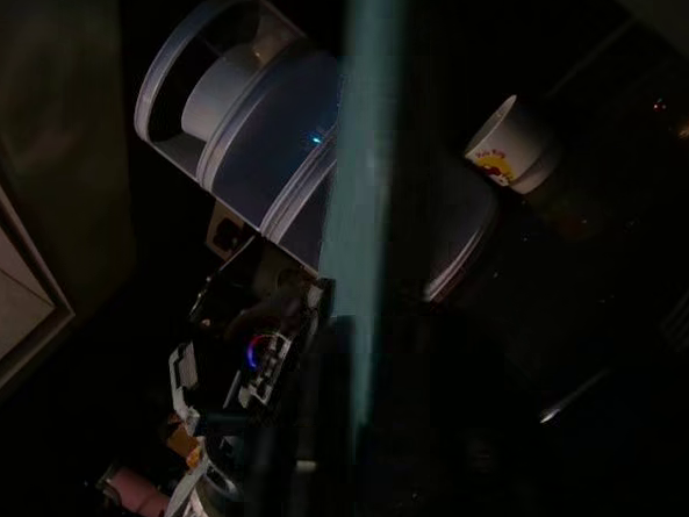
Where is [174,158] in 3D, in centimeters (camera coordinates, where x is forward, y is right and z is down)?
(57.3, -20.7, -12.3)

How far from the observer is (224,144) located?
52.2cm

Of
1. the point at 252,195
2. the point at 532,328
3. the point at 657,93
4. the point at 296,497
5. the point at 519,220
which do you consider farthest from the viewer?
the point at 252,195

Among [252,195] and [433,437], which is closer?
[433,437]

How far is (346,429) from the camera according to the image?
82 millimetres

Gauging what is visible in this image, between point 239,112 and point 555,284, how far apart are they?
365 millimetres

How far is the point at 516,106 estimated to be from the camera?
18.41 inches

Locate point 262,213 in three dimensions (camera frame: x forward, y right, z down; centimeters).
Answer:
(57.7, -10.1, -5.7)

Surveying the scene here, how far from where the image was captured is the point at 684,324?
0.211m

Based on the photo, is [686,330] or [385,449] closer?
[385,449]

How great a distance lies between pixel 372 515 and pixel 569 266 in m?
0.314

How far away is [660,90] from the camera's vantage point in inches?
15.15

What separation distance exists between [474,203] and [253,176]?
260 mm

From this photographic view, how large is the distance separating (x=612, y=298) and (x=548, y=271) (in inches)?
3.63

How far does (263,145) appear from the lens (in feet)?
1.772

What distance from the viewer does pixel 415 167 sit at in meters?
0.099

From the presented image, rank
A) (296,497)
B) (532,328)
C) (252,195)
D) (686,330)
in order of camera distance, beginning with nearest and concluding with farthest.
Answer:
(296,497), (686,330), (532,328), (252,195)

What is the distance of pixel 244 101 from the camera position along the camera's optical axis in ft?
1.658

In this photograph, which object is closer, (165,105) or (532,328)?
(532,328)

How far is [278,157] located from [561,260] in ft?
1.120

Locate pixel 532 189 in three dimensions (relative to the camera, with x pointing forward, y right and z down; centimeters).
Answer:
(49.7, 20.4, -7.5)

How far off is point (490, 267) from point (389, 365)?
40.1 cm

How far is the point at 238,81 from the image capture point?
0.508m
